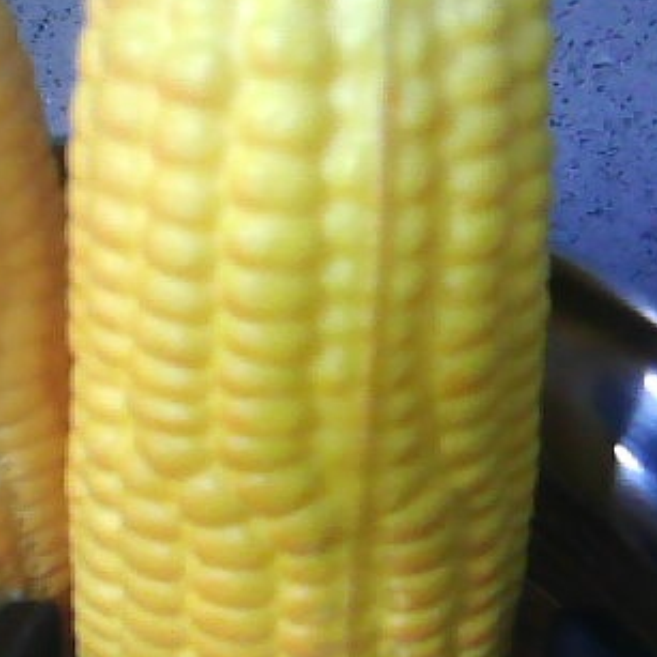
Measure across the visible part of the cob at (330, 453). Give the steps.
True span ≈ 4.1 cm
Edge pixels: (71, 452), (536, 455)
Apparent span = √((536 - 71)² + (455 - 452)²) = 465 px
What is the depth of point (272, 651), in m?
0.092
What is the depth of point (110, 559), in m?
0.096
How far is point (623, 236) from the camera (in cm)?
26.6
